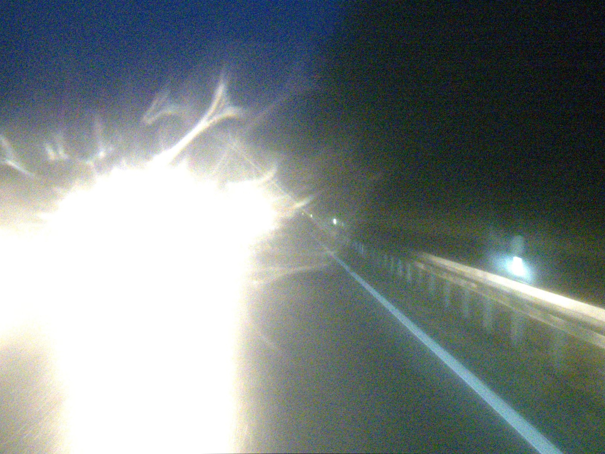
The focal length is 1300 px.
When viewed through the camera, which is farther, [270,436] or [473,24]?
[473,24]

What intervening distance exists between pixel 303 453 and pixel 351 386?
2.90m

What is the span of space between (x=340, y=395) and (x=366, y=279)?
54.9 ft

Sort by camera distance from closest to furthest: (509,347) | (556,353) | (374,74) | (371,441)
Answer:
1. (371,441)
2. (556,353)
3. (509,347)
4. (374,74)

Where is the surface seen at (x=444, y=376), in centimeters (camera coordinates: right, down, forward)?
(128, 134, 1168)

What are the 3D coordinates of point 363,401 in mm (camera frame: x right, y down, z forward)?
(482, 1384, 10326)

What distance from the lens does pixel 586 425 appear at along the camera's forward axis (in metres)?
8.98

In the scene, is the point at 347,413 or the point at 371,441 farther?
the point at 347,413

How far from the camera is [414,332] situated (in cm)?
1563

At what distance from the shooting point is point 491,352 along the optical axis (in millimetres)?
13795

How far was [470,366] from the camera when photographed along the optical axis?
12.2 m

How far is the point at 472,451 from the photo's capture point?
8309mm

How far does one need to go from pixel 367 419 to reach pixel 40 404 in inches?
101

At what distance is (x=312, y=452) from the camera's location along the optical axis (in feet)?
27.0

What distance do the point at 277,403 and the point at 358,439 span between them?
1.52 m

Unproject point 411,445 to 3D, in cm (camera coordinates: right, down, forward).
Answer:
(70, 140, 836)

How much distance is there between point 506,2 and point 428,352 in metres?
24.7

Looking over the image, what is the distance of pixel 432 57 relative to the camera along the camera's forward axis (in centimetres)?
4599

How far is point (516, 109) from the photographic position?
35814 mm

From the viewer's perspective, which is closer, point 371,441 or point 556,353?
point 371,441

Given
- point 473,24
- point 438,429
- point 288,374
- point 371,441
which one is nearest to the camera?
point 371,441

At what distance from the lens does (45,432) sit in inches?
331

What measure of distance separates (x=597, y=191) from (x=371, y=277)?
19.0 feet
